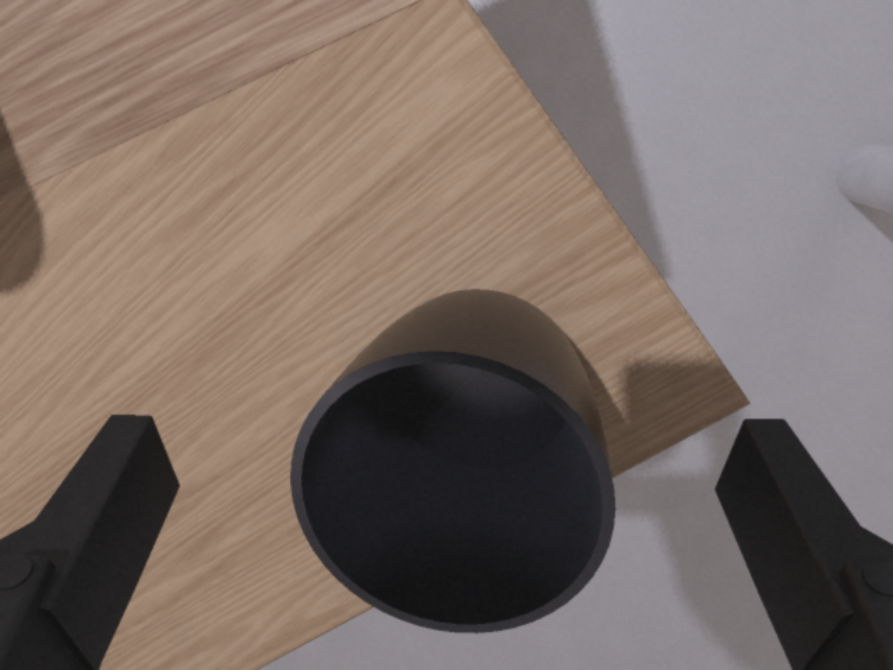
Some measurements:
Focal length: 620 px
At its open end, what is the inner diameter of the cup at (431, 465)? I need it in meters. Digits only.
0.077
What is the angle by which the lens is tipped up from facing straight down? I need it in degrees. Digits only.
22
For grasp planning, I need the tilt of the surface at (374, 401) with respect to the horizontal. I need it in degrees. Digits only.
82
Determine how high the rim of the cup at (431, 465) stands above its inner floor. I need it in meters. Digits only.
0.071
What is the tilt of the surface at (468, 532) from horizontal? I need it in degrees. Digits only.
86
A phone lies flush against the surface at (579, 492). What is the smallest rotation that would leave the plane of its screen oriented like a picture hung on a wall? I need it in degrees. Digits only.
3
